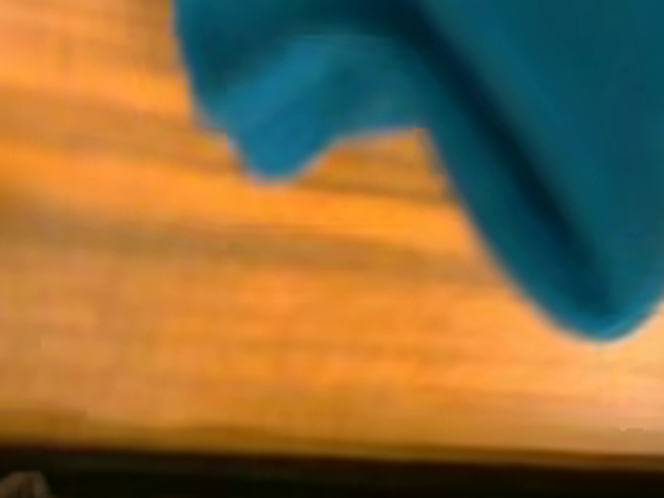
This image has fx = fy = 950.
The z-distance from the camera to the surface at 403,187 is 0.198m.
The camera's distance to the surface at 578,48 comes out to 0.150m.
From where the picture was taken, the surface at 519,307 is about 0.231m away.
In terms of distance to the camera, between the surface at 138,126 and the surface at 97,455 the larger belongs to the surface at 97,455.
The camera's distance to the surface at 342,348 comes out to 0.243m.
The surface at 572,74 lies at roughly 0.152m from the camera.
